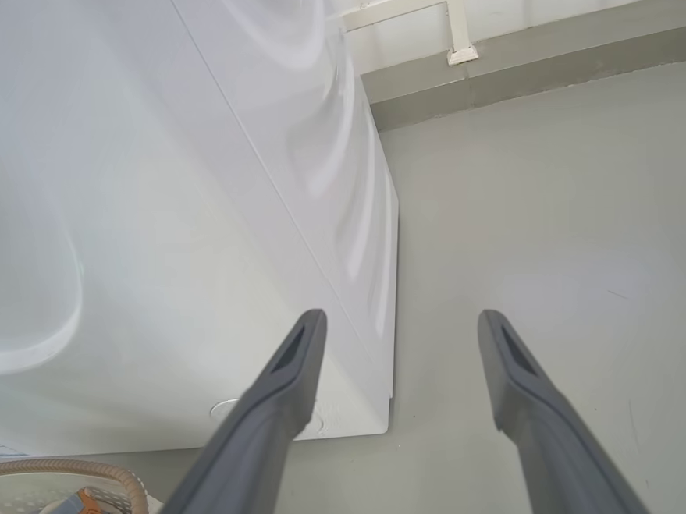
Tell me which of the spot at (364, 37) and the spot at (0, 117) sits nearer to the lens.
a: the spot at (0, 117)
b: the spot at (364, 37)

a

Find the distance between the spot at (584, 19) and the camera.
a: 32.4 inches
b: 16.7 inches

a

Work out how far the spot at (380, 322) is from the camera's viewpoint.
a: 32.0 inches
b: 62.9 inches
c: 16.2 inches
d: 8.2 inches

c

What is the depth value of the spot at (532, 241)?
a: 43.4 inches
b: 20.0 inches
c: 9.2 inches
d: 4.3 inches

b

For the log: distance between the spot at (676, 315) and the spot at (584, 19)?
a: 31.7 inches
b: 16.4 inches

a

What distance is the spot at (676, 315) from the camera at?
a: 9.3 inches
b: 14.2 inches

b

how far the spot at (341, 253) from the spot at (364, 37)
a: 30.5 inches
b: 58.5 inches

a

